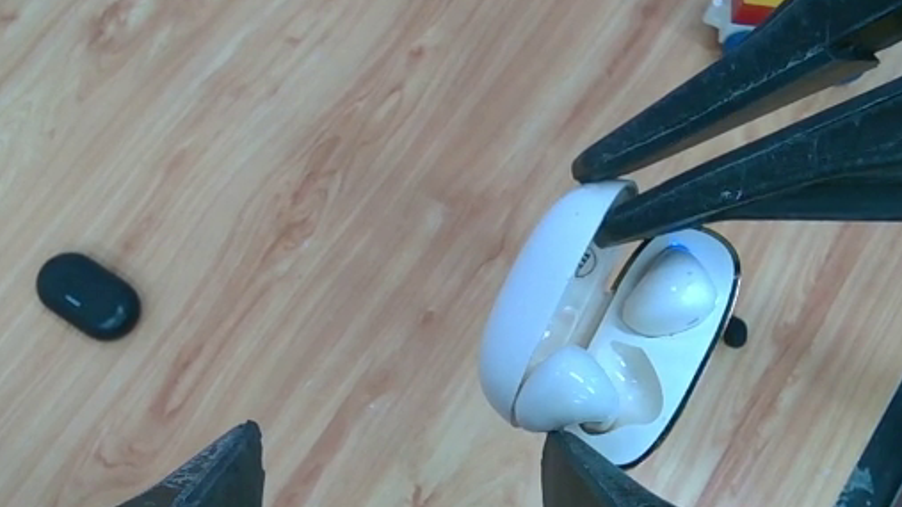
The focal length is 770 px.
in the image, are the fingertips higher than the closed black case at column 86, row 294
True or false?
false
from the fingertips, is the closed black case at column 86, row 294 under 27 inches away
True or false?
true
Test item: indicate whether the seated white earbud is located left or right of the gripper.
right
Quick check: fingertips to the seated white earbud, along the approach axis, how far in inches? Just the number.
0.8
